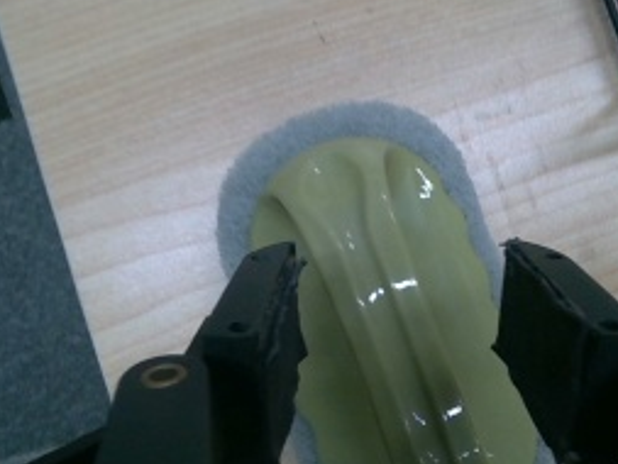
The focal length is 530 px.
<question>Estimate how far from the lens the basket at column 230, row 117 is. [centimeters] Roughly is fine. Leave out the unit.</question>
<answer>Not found</answer>
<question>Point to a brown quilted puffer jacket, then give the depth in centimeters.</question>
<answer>Not found</answer>
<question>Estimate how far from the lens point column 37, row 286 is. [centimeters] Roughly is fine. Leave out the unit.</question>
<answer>85</answer>
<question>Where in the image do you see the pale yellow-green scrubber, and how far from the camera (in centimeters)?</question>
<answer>column 384, row 328, 14 centimetres</answer>
